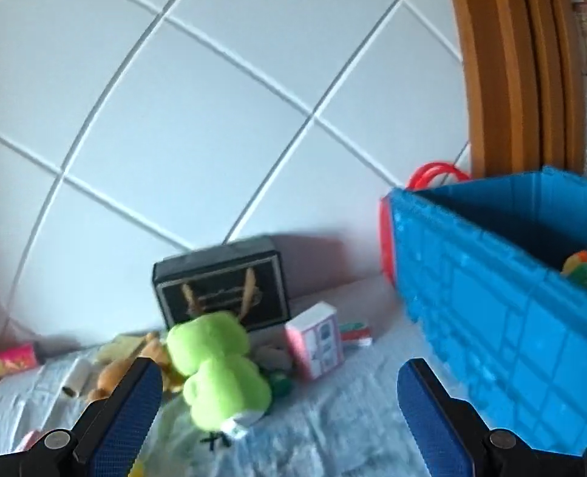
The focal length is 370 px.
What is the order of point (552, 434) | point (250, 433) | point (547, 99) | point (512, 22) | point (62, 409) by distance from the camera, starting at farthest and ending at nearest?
1. point (547, 99)
2. point (512, 22)
3. point (62, 409)
4. point (250, 433)
5. point (552, 434)

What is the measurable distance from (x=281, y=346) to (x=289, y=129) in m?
0.49

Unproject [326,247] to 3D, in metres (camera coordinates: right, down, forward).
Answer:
(0.086, 0.023, 0.964)

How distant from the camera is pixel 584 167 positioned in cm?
99.3

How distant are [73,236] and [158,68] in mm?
431

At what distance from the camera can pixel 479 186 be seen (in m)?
0.67

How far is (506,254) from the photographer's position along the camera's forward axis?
36.1 cm

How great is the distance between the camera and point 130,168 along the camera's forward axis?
0.77 meters

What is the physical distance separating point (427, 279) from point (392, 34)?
66.1 cm

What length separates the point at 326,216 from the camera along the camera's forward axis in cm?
93.9

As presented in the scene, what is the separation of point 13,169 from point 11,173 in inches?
0.45

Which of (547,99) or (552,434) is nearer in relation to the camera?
(552,434)

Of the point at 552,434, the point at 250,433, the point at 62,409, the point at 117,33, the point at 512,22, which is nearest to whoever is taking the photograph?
the point at 552,434

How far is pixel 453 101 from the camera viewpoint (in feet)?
3.09

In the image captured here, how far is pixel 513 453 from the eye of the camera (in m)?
0.06

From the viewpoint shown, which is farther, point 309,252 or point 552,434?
point 309,252

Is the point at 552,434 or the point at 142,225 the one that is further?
the point at 142,225

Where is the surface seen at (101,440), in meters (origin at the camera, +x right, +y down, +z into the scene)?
(-0.044, 0.046, 0.069)

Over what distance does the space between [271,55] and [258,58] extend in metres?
0.03

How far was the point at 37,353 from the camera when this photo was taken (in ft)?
2.58

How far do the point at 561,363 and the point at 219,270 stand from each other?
63.8 cm

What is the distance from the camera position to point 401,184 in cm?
97.1

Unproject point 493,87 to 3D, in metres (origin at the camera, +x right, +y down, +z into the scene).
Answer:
(0.534, -0.408, 0.841)
